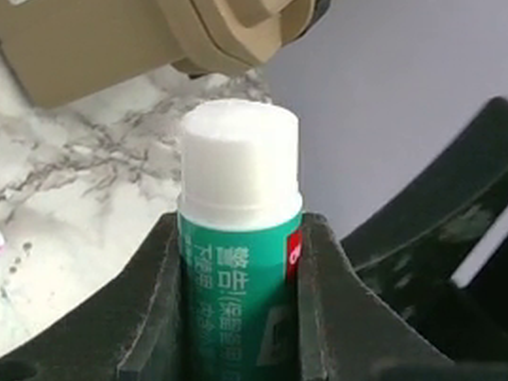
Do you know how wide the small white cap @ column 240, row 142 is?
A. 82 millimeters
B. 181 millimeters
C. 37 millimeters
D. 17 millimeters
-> D
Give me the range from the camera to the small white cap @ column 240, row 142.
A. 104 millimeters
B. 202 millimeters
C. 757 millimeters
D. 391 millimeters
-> A
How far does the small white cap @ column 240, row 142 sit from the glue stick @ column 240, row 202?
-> 9 millimeters
